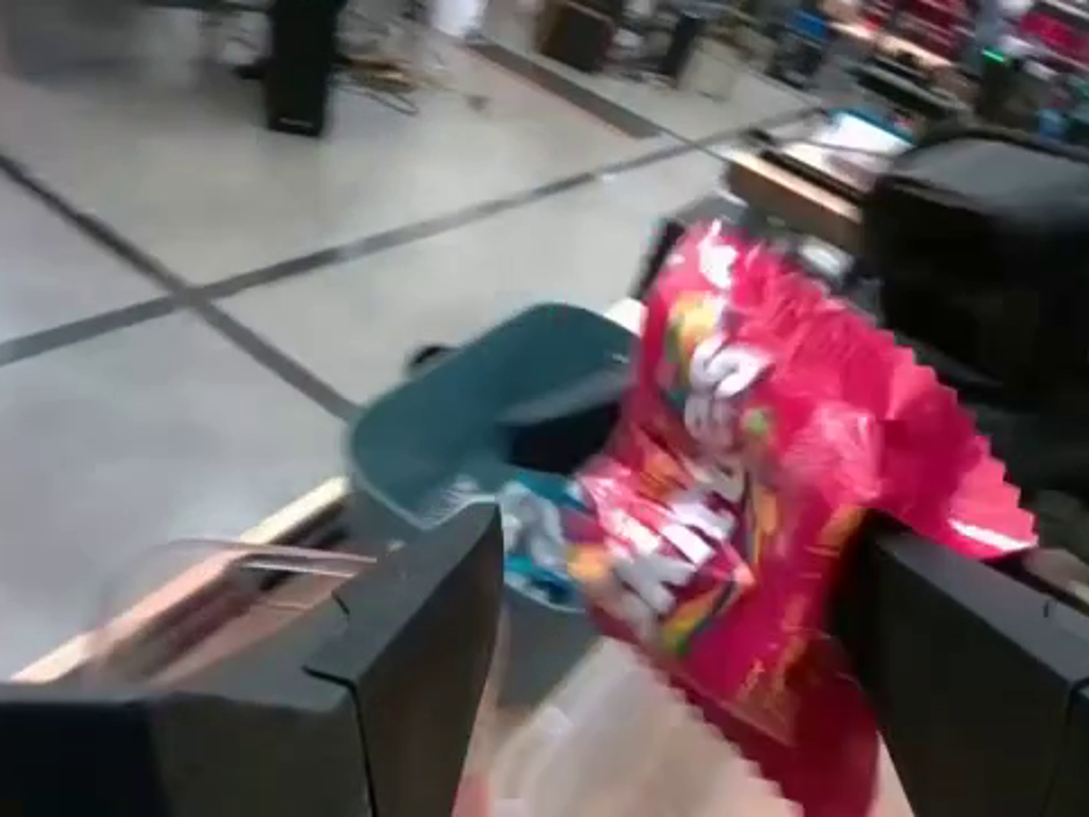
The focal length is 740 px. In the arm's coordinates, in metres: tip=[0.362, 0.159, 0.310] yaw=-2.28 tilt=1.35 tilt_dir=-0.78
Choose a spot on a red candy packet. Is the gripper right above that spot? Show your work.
Red candy packet: pixel (792, 430)
Where the gripper would land: (676, 542)
Error right in the picture: about 0.008 m
Error up in the picture: about -0.001 m
Picture right, in the arm's axes = (cos(yaw), sin(yaw)) = (cos(-2.28), sin(-2.28)) = (-0.651, -0.759)
Picture up, in the arm's axes = (-sin(yaw), cos(yaw)) = (0.759, -0.651)
Move = error right * picture right + error up * picture up = 0.008 * (-0.651, -0.759) + (-0.001) * (0.759, -0.651) = (-0.006, -0.005) m
Goal = tip + move = (0.362, 0.159) + (-0.006, -0.005) = (0.356, 0.154) m
Distance to move = sqrt((-0.006)^2 + (-0.005)^2) = 0.008 m
Lined up (within 0.02 m)? 0.008 < 0.02, so yes
